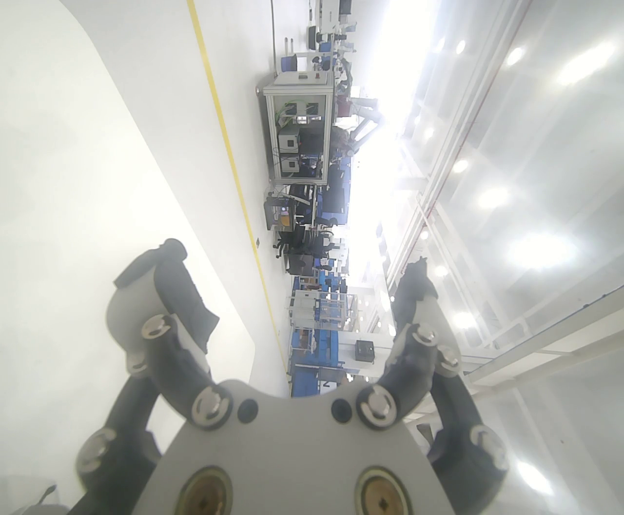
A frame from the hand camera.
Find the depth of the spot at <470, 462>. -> 6.3 centimeters.
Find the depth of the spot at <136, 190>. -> 34.2 centimeters.
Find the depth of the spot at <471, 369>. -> 420.6 centimeters.
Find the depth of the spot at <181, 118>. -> 134.7 centimeters.
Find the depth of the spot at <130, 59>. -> 100.7 centimeters.
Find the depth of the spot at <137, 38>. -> 102.6 centimeters.
